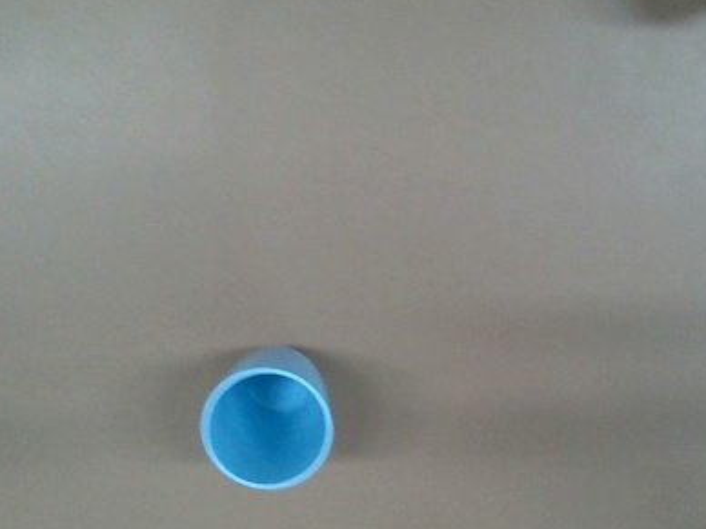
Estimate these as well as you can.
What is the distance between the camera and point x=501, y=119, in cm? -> 50 cm
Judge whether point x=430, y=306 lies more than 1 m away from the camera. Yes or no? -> no
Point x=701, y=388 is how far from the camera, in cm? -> 53 cm
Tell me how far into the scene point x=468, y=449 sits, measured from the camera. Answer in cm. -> 54 cm
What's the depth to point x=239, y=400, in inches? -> 20 in
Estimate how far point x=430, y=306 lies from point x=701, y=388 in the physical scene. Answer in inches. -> 9 in
